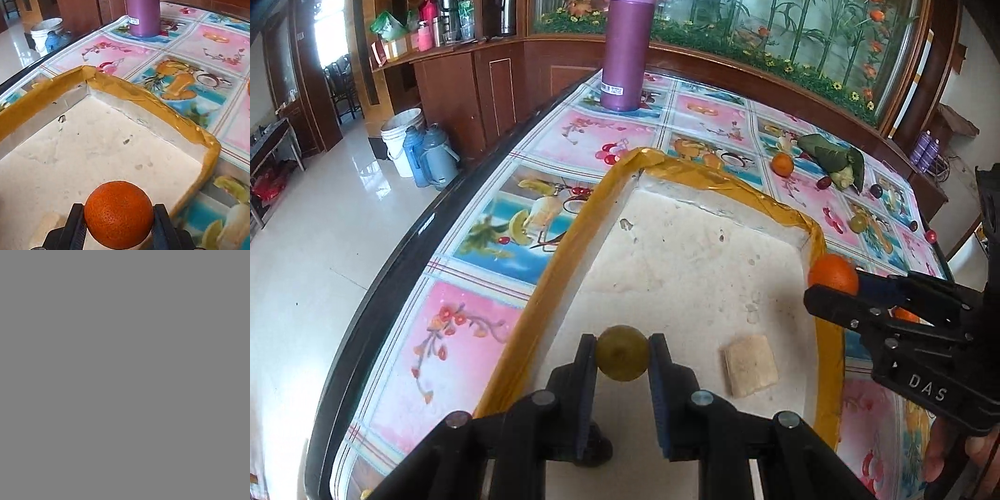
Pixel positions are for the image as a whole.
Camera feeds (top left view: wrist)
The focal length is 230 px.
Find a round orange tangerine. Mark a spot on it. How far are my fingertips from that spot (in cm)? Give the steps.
Where the fingertips would meet: at (117, 214), depth ≈ 12.9 cm
Round orange tangerine: at (119, 214), depth ≈ 9.7 cm
Ahead = object depth - fingertip depth = 9.7 - 12.9 = -3.2 cm
Right of the fingertips ≈ 0.1 cm
Down from the fingertips ≈ -0.9 cm
Total distance = sqrt(ahead^2 + right^2 + down^2) = sqrt((-3.2)^2 + 0.1^2 + (-0.9)^2) = 3.3 cm
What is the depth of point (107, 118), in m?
0.257
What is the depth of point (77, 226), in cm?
9.3
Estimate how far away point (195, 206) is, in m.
0.184
